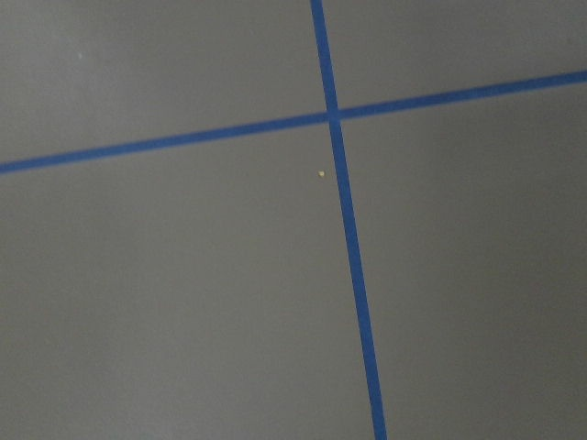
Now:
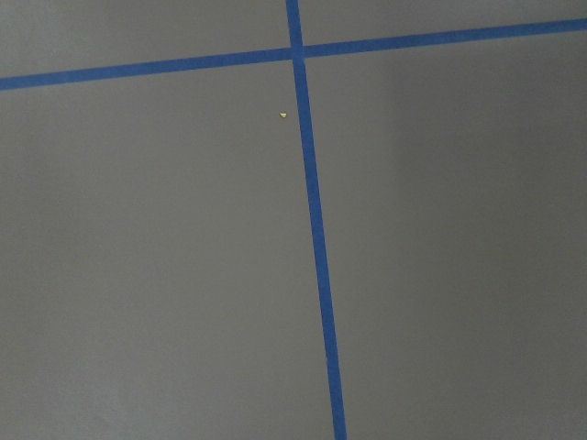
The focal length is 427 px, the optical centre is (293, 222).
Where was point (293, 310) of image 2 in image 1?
[347, 328]
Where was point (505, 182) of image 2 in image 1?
[572, 197]
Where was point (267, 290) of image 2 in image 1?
[321, 307]
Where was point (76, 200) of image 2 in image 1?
[139, 219]
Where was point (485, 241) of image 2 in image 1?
[550, 259]
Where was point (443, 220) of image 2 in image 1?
[504, 237]
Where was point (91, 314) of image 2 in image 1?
[153, 329]
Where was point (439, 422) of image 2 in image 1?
out of view
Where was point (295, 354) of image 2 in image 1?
[350, 372]
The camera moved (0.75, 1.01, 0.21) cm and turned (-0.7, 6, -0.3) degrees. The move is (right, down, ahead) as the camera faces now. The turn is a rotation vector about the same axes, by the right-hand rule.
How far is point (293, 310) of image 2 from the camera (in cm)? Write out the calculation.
In image 1: (347, 328)
Lens distortion: small
Without the rotation = (347, 328) rotated by (0.7, -6, 0.3) degrees = (301, 322)
Disparity in y = 322 - 310 = 12 px
Pixels from centre = 322 - 222 = 100 px
Depth = (focal length · move down - pixels from centre · move ahead) / disparity = (427 · 1.01 - 100 · 0.21) / 12 = (431.27 - 21) / 12 = 410.27 / 12 = 34.2 cm
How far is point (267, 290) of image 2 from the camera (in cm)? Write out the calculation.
In image 1: (321, 307)
Lens distortion: small
Without the rotation = (321, 307) rotated by (0.7, -6, 0.3) degrees = (276, 302)
Disparity in y = 302 - 290 = 12 px
Pixels from centre = 302 - 222 = 80 px
Depth = (focal length · move down - pixels from centre · move ahead) / disparity = (427 · 1.01 - 80 · 0.21) / 12 = (431.27 - 16.8) / 12 = 414.47 / 12 = 34.5 cm
